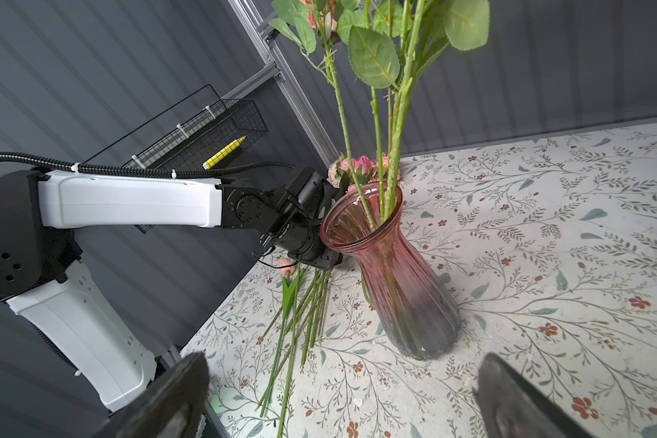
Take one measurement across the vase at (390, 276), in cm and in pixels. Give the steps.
Actual size ≈ 22.2 cm
Edge pixels: (350, 192), (430, 358)
Apparent size = √((430 − 350)² + (358 − 192)²) = 184 px
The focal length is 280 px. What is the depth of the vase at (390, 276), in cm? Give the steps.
Depth = focal length × actual size ÷ apparent size = 280 × 22.2 ÷ 184 = 33.8 cm
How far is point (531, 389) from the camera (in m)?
0.08
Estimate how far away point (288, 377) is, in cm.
46.1
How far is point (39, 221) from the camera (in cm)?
29.2
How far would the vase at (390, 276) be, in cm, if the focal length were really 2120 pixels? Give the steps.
Depth = focal length × actual size ÷ apparent size = 2120 × 22.2 ÷ 184 = 255.8 cm
